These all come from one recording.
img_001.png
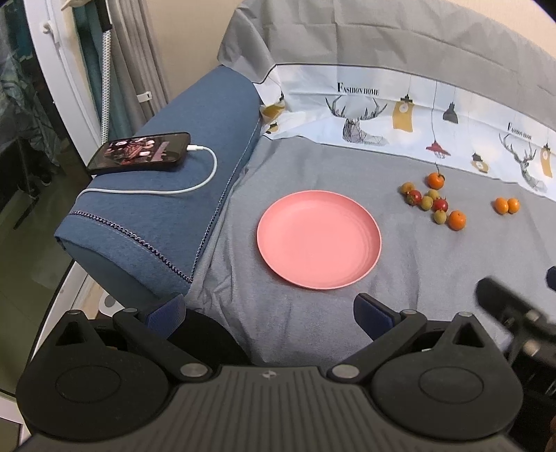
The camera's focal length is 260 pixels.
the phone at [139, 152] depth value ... 32.8 cm
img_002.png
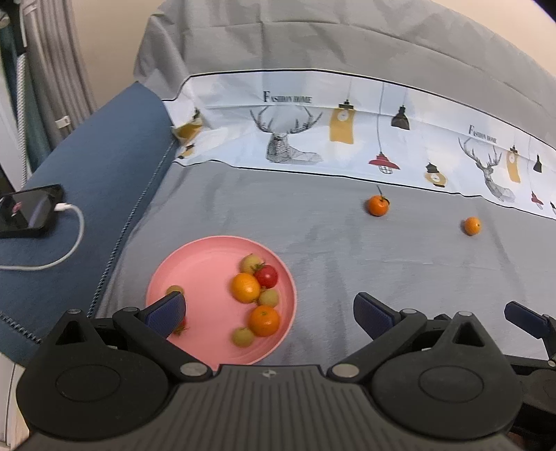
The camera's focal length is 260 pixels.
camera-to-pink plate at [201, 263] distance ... 36.8 cm
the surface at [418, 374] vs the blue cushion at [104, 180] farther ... the blue cushion at [104, 180]
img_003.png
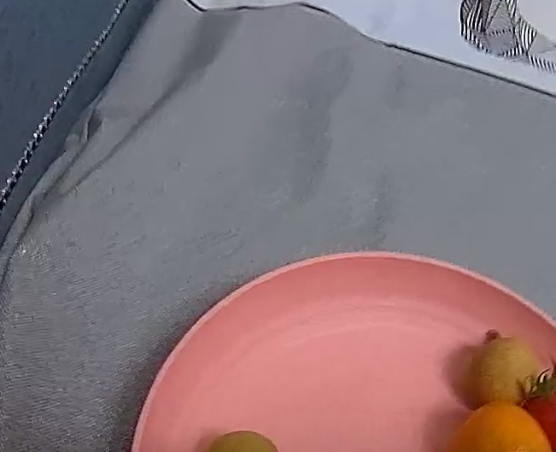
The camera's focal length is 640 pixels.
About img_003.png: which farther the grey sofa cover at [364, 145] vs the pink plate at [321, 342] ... the grey sofa cover
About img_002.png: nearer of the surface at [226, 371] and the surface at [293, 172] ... the surface at [226, 371]
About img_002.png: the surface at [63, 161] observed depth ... 29.8 cm
